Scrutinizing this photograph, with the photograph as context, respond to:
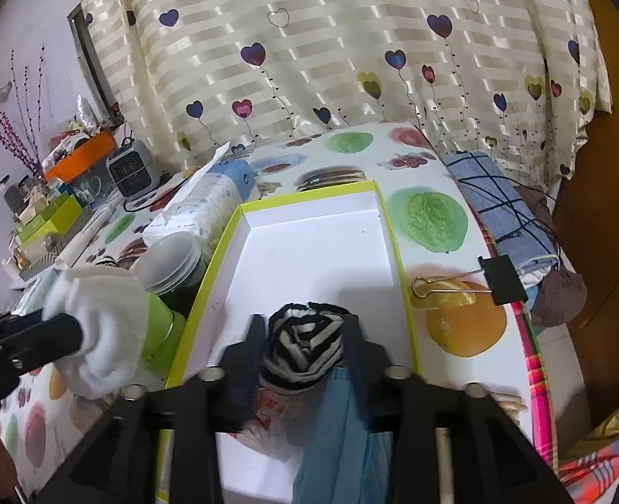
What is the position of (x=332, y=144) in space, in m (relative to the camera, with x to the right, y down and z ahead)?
(0.041, -0.186, 0.437)

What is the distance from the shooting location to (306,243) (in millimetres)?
259

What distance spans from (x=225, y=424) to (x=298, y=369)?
1.91 inches

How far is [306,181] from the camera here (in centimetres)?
36.3

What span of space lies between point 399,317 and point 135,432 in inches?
6.44

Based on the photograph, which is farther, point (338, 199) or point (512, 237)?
point (512, 237)

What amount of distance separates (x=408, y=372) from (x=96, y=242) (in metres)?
0.621

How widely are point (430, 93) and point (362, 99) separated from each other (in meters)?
0.169

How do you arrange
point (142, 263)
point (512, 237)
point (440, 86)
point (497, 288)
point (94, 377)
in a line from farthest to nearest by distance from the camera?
1. point (440, 86)
2. point (512, 237)
3. point (142, 263)
4. point (497, 288)
5. point (94, 377)

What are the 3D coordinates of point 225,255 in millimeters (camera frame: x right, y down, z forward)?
(-79, 3, 243)

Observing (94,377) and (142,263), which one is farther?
(142,263)

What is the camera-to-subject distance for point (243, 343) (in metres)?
0.096

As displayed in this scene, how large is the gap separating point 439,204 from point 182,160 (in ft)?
2.240

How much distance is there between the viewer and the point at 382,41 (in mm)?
427

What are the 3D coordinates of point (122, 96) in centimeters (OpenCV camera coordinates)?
(-48.0, -40.7, 47.8)

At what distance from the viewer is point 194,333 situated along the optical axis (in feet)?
0.583

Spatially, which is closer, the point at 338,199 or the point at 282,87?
the point at 338,199

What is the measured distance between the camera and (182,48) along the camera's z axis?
17.82 inches

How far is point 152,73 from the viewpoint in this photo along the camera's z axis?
0.487m

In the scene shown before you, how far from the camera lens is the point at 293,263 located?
24.5cm

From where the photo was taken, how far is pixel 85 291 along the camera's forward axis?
0.086 metres

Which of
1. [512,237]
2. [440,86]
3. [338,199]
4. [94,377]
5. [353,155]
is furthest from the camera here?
[440,86]

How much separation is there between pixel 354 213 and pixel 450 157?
1.599 ft
